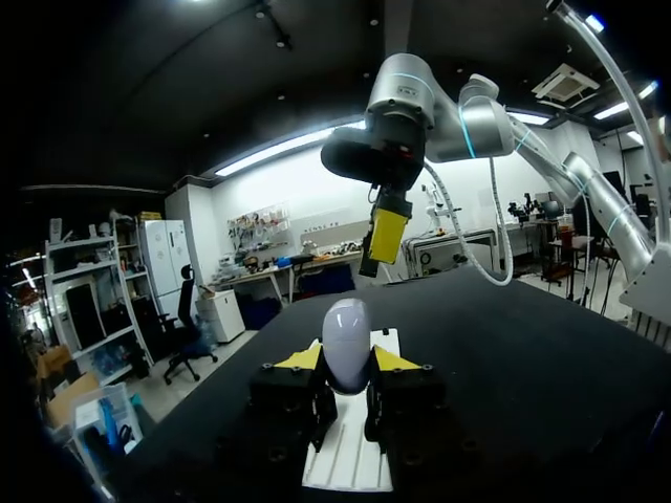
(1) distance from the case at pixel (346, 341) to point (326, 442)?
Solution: Somewhere around 0.15m.
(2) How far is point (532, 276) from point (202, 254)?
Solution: approx 5.04m
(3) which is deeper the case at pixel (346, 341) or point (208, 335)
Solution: Looks like point (208, 335).
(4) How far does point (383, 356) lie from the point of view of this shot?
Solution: Looks like 0.09m.
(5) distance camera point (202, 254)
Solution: Point (202, 254) sits about 3.04m away.
